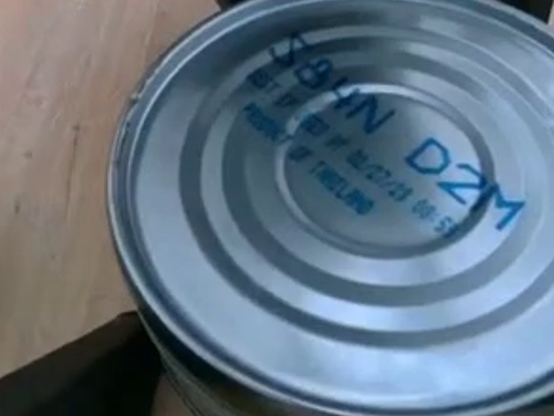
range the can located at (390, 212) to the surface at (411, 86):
0.9 inches
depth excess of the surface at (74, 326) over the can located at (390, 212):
1.2 inches
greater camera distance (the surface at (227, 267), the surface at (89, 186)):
The surface at (89, 186)
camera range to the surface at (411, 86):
3.5 inches
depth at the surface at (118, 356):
3.5 inches
